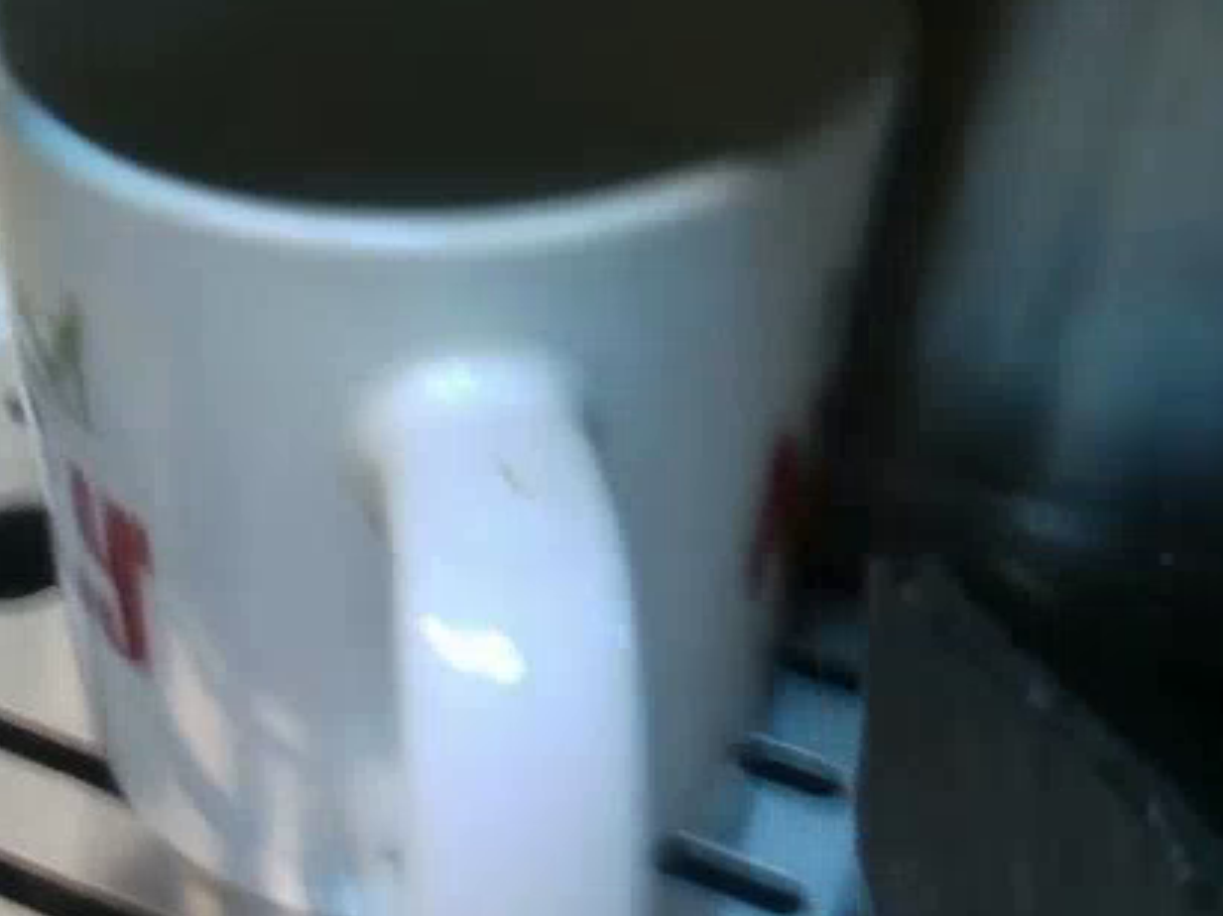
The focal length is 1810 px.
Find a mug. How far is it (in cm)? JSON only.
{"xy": [403, 295], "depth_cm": 13.1}
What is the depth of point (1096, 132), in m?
0.190
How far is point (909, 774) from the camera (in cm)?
10.8
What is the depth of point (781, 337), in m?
0.151
